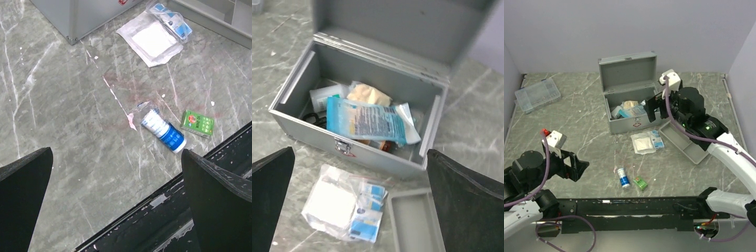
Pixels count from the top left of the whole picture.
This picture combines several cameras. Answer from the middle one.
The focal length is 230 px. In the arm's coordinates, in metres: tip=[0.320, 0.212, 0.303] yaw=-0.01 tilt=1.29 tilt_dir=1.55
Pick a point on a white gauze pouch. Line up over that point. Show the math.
White gauze pouch: at (332, 202)
Spot straight below the gripper: (358, 199)
Error right in the picture ≈ -0.045 m
Error up in the picture ≈ -0.005 m
Picture right, in the arm's axes = (cos(yaw), sin(yaw)) = (cos(-0.01), sin(-0.01)) = (1.000, -0.010)
Picture up, in the arm's axes = (-sin(yaw), cos(yaw)) = (0.010, 1.000)
Move = error right × picture right + error up × picture up = -0.045 × (1.000, -0.010) + (-0.005) × (0.010, 1.000) = (-0.045, -0.005) m
Goal = tip + move = (0.320, 0.212) + (-0.045, -0.005) = (0.275, 0.207) m
Distance to move = √((-0.045)² + (-0.005)²) = 0.045 m
Lined up already (within 0.02 m)? 0.045 ≥ 0.02, so no
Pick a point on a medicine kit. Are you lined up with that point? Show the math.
Medicine kit: at (314, 131)
Spot straight below the gripper: (358, 199)
Error right in the picture ≈ -0.070 m
Error up in the picture ≈ 0.091 m
Picture right, in the arm's axes = (cos(yaw), sin(yaw)) = (cos(-0.01), sin(-0.01)) = (1.000, -0.010)
Picture up, in the arm's axes = (-sin(yaw), cos(yaw)) = (0.010, 1.000)
Move = error right × picture right + error up × picture up = -0.070 × (1.000, -0.010) + 0.091 × (0.010, 1.000) = (-0.069, 0.092) m
Goal = tip + move = (0.320, 0.212) + (-0.069, 0.092) = (0.251, 0.304) m
Distance to move = √((-0.069)² + 0.092²) = 0.115 m
Lined up (within 0.02 m)? 0.115 ≥ 0.02, so no
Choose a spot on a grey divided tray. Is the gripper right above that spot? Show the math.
Grey divided tray: at (408, 215)
Spot straight below the gripper: (358, 199)
Error right in the picture ≈ 0.092 m
Error up in the picture ≈ -0.026 m
Picture right, in the arm's axes = (cos(yaw), sin(yaw)) = (cos(-0.01), sin(-0.01)) = (1.000, -0.010)
Picture up, in the arm's axes = (-sin(yaw), cos(yaw)) = (0.010, 1.000)
Move = error right × picture right + error up × picture up = 0.092 × (1.000, -0.010) + (-0.026) × (0.010, 1.000) = (0.092, -0.027) m
Goal = tip + move = (0.320, 0.212) + (0.092, -0.027) = (0.412, 0.185) m
Distance to move = √(0.092² + (-0.027)²) = 0.096 m
Lined up (within 0.02 m)? 0.096 ≥ 0.02, so no
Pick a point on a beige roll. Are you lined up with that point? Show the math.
Beige roll: at (367, 94)
Spot straight below the gripper: (358, 199)
Error right in the picture ≈ 0.015 m
Error up in the picture ≈ 0.195 m
Picture right, in the arm's axes = (cos(yaw), sin(yaw)) = (cos(-0.01), sin(-0.01)) = (1.000, -0.010)
Picture up, in the arm's axes = (-sin(yaw), cos(yaw)) = (0.010, 1.000)
Move = error right × picture right + error up × picture up = 0.015 × (1.000, -0.010) + 0.195 × (0.010, 1.000) = (0.017, 0.195) m
Goal = tip + move = (0.320, 0.212) + (0.017, 0.195) = (0.337, 0.407) m
Distance to move = √(0.017² + 0.195²) = 0.196 m
Lined up (within 0.02 m)? 0.196 ≥ 0.02, so no
